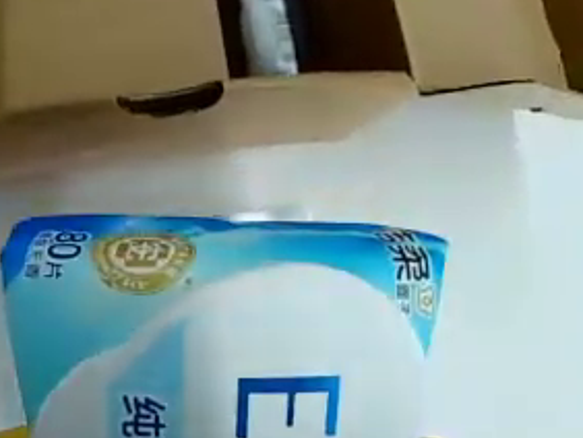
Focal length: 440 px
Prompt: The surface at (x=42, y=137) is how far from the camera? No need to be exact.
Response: Maybe 5 in.

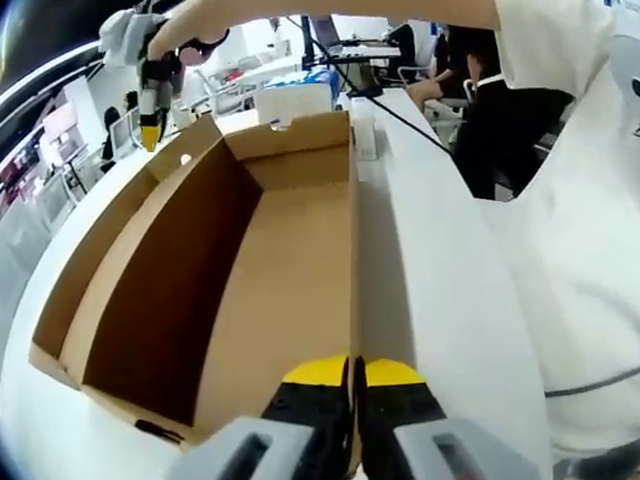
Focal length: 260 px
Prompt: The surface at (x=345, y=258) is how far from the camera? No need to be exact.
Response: Maybe 9 in.

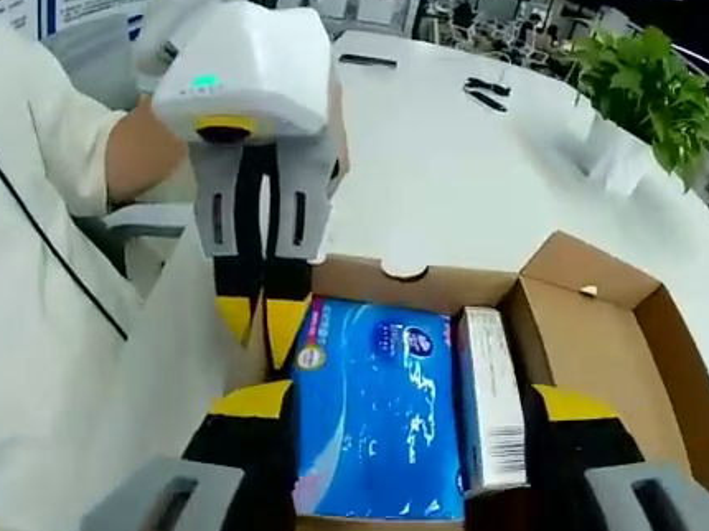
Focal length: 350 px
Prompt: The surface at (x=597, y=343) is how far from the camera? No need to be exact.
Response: Maybe 7 in.

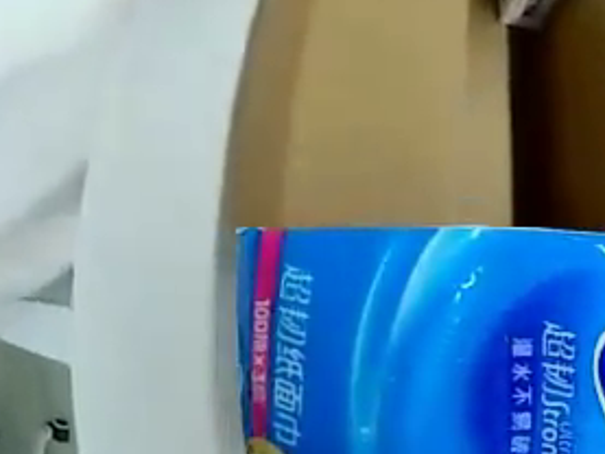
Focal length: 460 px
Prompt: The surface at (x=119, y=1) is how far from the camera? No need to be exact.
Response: Maybe 12 in.

